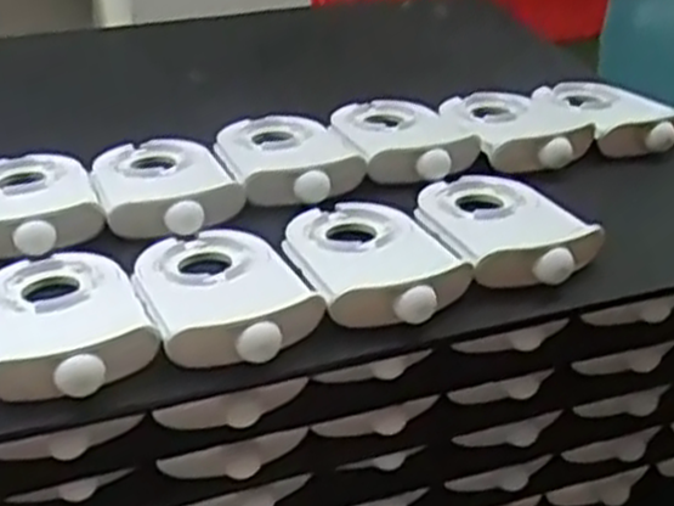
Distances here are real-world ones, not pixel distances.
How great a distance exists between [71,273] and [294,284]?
0.088 m

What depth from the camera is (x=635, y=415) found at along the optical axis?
42.2 cm

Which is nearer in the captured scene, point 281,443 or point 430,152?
point 281,443

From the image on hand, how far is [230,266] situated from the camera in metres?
0.367

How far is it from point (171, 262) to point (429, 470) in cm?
14.5

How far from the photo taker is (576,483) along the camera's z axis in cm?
44.0

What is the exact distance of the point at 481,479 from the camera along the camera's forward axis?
0.420 metres

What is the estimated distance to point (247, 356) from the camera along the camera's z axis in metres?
0.323

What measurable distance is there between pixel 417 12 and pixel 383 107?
18.4 cm

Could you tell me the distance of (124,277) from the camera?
357mm

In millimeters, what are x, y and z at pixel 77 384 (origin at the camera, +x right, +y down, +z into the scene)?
(-85, 43, 305)

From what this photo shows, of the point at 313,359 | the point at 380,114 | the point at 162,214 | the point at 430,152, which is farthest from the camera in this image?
the point at 380,114

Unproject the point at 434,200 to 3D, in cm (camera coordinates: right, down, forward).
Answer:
(4.3, -2.3, 41.4)

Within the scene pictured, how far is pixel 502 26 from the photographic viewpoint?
2.136 ft

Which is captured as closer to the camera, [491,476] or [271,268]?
[271,268]

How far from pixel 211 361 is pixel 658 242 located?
0.658ft

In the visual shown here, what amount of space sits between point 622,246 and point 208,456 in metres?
0.188

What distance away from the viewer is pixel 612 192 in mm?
434

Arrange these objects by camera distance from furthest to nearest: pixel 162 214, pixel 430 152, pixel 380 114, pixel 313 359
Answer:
pixel 380 114 > pixel 430 152 > pixel 162 214 > pixel 313 359

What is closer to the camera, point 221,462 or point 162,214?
point 221,462

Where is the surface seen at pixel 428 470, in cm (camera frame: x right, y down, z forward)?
(4.0, 9.5, 40.8)

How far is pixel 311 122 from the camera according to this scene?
1.552 ft

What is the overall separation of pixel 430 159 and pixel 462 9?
276 mm
